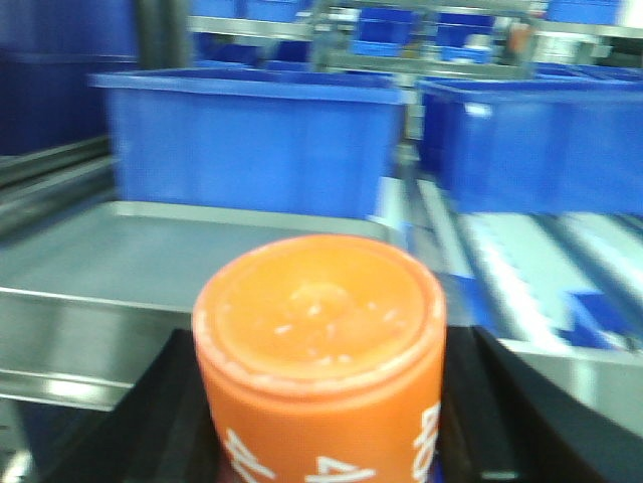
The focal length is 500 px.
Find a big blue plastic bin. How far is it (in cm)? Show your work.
Pixel: (251, 140)
Opposite edges: (113, 132), (392, 148)
Span in the image = sqrt((392 - 113)^2 + (148 - 132)^2) = 279 px
Physical span ≈ 32.4 cm
Depth = focal length * physical span / span in the image = 500 * 32.4 / 279 = 58.1 cm
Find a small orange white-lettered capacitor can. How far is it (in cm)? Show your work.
Pixel: (319, 329)
Opposite edges: (198, 358), (442, 358)
Span in the image = 442 - 198 = 244 px
Physical span ≈ 4.2 cm
Depth = focal length * physical span / span in the image = 500 * 4.2 / 244 = 8.6 cm
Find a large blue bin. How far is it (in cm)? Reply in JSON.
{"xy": [523, 146], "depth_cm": 68.3}
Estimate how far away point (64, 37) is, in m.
0.902
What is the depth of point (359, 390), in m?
0.075
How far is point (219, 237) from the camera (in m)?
0.544
